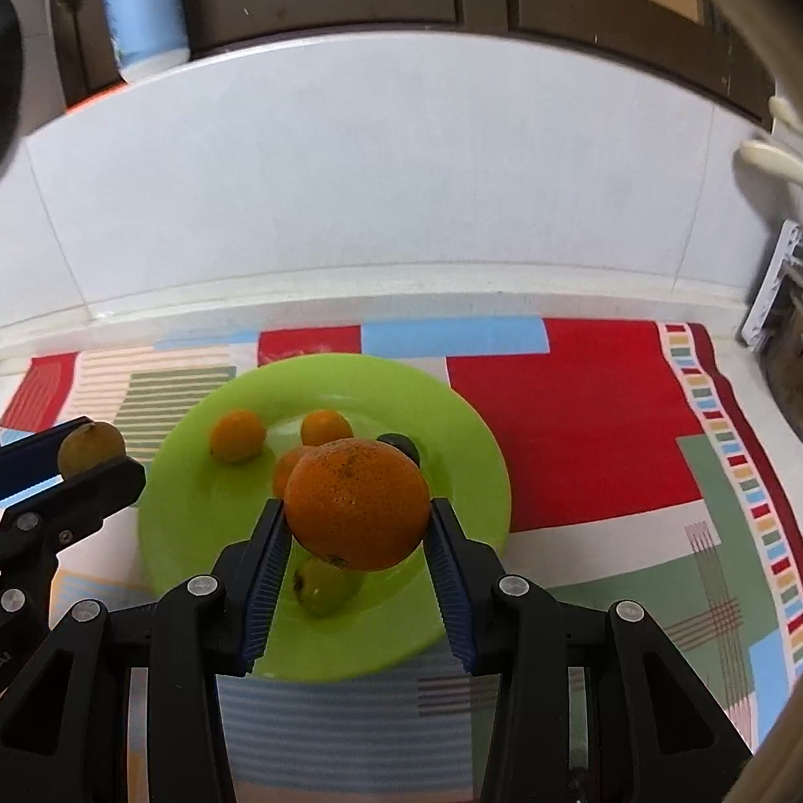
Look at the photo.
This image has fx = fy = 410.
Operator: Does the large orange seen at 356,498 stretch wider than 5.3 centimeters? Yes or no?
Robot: no
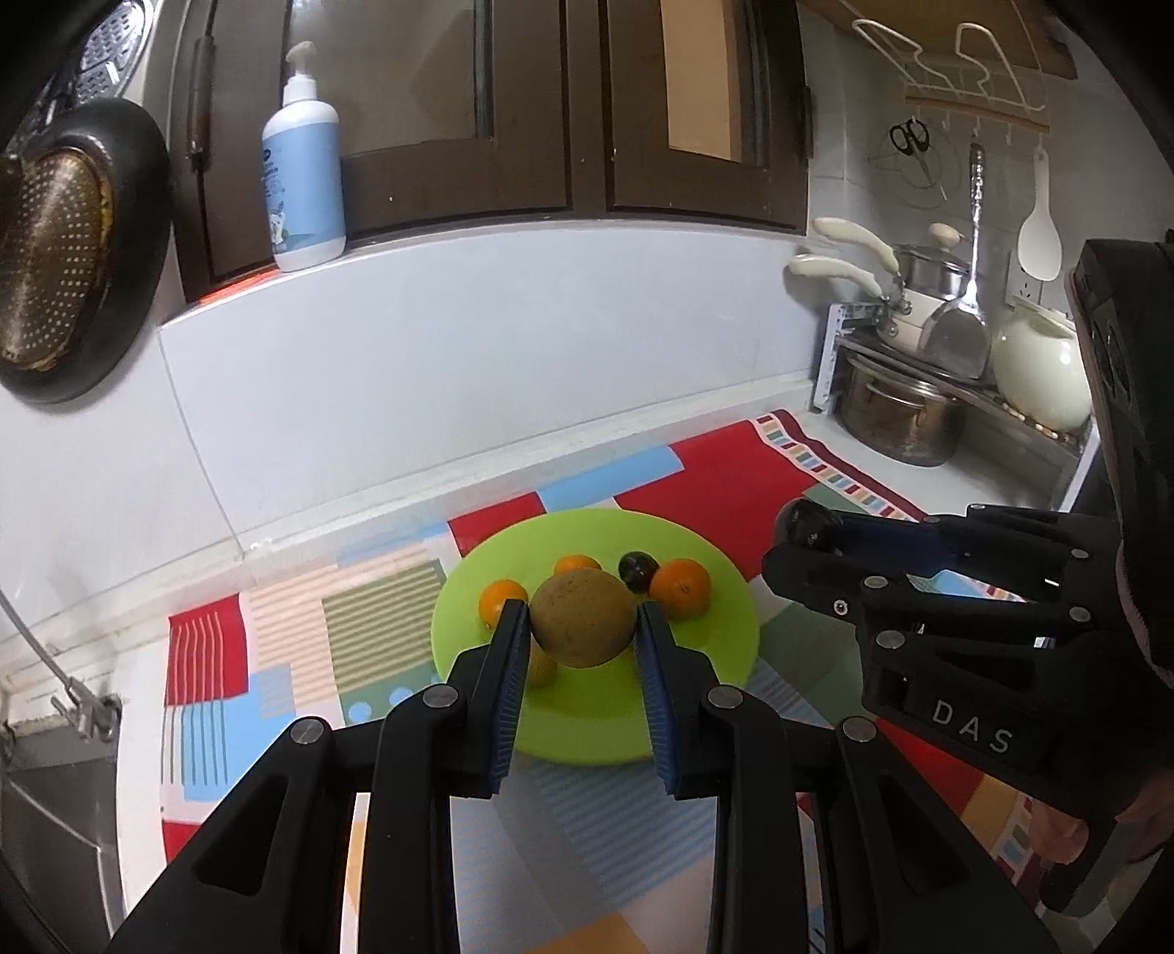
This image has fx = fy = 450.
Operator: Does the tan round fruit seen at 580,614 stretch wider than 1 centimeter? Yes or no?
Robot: yes
